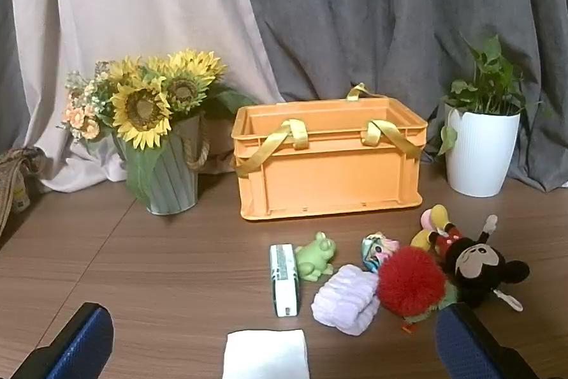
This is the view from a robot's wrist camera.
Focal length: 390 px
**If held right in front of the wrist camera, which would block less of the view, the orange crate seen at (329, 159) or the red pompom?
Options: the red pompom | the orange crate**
the red pompom

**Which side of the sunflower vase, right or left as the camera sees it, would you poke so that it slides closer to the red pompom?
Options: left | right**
left

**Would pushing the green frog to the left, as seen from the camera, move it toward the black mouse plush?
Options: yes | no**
no

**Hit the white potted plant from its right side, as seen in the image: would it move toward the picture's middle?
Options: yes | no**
yes

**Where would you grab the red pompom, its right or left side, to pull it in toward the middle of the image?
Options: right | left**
left

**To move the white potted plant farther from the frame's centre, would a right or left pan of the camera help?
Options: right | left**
left

